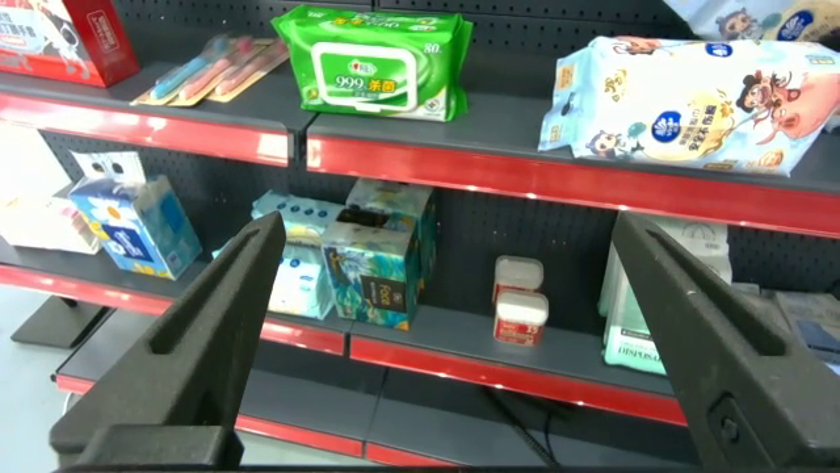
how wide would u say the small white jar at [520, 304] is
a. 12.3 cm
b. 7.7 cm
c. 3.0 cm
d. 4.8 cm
b
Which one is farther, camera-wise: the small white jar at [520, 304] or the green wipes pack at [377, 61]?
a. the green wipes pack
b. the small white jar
b
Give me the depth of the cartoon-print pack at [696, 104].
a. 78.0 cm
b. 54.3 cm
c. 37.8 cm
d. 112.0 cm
c
